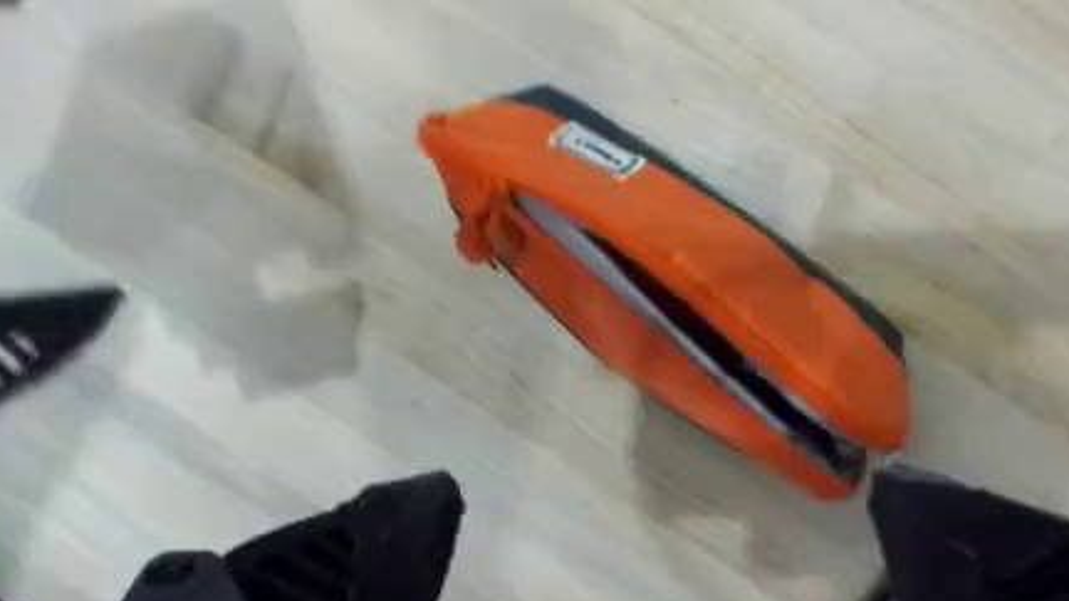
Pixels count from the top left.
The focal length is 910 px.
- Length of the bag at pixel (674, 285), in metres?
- I'd say 0.226 m.
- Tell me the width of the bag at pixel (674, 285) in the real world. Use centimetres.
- Close to 8.6 cm.
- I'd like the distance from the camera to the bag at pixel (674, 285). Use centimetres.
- Roughly 32.1 cm from the viewpoint.
